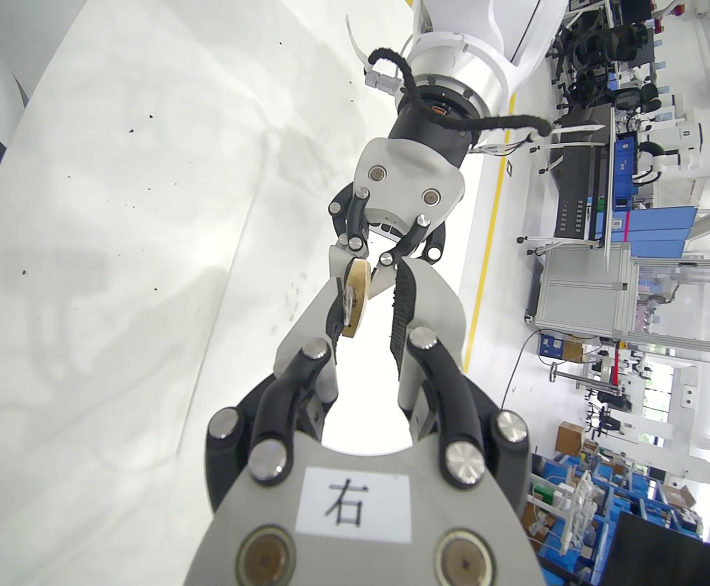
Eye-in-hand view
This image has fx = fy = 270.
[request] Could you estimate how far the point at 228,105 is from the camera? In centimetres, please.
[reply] Roughly 25.0 cm from the viewpoint.
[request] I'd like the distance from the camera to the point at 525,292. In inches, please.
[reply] Depth: 106.3 in.
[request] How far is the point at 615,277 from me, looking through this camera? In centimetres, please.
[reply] 228.0 cm.
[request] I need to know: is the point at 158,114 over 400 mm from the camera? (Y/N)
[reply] N
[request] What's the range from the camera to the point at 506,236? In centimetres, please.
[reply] The camera is 234.1 cm from the point at 506,236.
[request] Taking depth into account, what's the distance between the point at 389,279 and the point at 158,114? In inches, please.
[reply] My estimate is 9.8 in.
